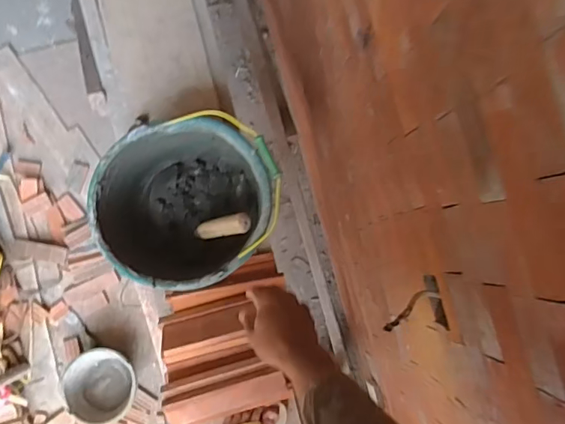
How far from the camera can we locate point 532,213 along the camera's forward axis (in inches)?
19.47

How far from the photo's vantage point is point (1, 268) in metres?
1.872

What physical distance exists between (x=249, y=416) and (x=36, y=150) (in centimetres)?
157.4

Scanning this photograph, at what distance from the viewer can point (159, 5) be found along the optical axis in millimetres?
1053

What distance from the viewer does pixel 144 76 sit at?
1.032m

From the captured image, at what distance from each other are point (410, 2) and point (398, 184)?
1.096ft

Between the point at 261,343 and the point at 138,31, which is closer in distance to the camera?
the point at 261,343

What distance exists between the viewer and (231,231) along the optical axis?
829 millimetres

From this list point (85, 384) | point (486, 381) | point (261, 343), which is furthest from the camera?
point (85, 384)

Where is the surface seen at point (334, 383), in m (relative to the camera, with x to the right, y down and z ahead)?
(0.051, 0.168, 0.463)

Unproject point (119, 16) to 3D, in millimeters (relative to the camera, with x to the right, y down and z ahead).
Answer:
(-363, -437, 1051)

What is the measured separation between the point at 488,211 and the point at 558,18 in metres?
0.263

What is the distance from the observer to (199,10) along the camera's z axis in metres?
1.055

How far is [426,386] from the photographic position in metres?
1.046

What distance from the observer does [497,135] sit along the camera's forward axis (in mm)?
525

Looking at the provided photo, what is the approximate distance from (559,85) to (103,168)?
2.190 ft

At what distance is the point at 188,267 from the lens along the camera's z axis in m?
0.970

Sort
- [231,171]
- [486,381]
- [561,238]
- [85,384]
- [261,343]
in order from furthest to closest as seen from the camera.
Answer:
[85,384]
[231,171]
[486,381]
[261,343]
[561,238]

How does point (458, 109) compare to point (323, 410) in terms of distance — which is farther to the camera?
point (458, 109)

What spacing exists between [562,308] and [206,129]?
0.592 metres

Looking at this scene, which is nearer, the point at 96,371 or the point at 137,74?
the point at 137,74

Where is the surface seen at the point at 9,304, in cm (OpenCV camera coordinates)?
(-109.2, 37.0, 188.7)

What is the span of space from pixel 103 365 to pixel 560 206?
188.0cm
